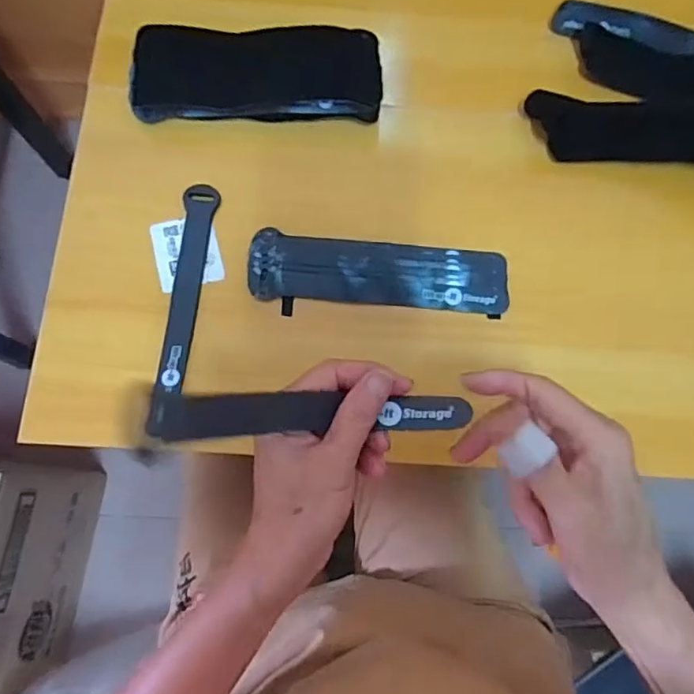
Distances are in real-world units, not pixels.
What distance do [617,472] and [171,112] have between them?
0.419 meters

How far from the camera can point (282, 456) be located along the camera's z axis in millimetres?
270

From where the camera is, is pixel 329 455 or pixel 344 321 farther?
pixel 344 321

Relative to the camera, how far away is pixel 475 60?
0.496 m

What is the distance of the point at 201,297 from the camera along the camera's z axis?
43.0cm

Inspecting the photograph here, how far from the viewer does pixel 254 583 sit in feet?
0.869

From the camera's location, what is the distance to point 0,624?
2.118 feet

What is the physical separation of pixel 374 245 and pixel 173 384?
0.188m

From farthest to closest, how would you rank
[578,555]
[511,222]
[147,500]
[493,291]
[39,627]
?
1. [147,500]
2. [39,627]
3. [511,222]
4. [493,291]
5. [578,555]

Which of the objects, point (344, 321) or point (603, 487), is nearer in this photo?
point (603, 487)

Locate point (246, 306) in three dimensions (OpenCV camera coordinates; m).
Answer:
(-0.077, -0.031, 0.430)

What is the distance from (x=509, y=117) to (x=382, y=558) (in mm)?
400

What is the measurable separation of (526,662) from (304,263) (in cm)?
33.4

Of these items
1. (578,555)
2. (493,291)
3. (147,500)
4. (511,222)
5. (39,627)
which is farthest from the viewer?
(147,500)

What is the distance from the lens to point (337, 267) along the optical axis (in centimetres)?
44.1

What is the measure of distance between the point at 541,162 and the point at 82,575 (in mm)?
840

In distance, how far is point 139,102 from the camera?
1.490 ft

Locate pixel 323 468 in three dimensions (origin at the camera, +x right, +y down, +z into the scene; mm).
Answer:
(-11, 58, 271)

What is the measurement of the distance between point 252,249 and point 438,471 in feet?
0.814

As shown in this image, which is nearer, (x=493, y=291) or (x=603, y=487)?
(x=603, y=487)

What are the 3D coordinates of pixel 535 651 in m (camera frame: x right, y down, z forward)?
(0.139, 0.224, 0.414)

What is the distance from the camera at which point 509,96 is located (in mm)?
474

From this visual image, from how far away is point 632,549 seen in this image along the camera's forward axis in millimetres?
253
